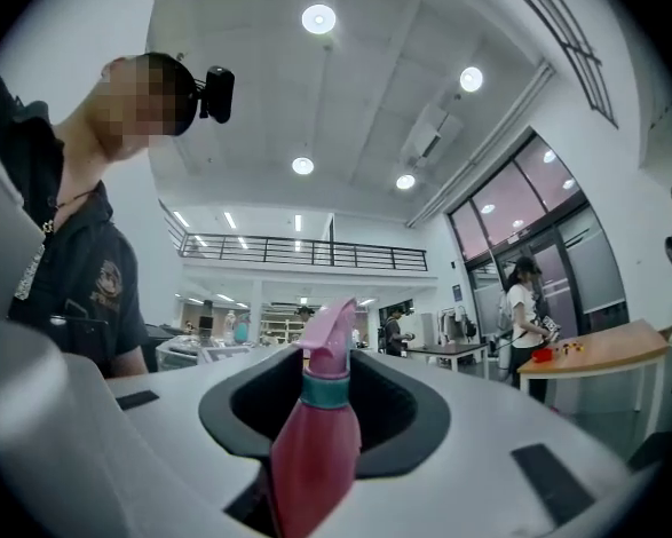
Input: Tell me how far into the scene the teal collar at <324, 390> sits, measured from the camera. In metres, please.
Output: About 0.09m from the camera.
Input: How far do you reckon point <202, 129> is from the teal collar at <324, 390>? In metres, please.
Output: About 4.55m.
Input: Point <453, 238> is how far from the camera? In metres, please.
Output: The depth is 3.89m.
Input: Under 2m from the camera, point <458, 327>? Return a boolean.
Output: false
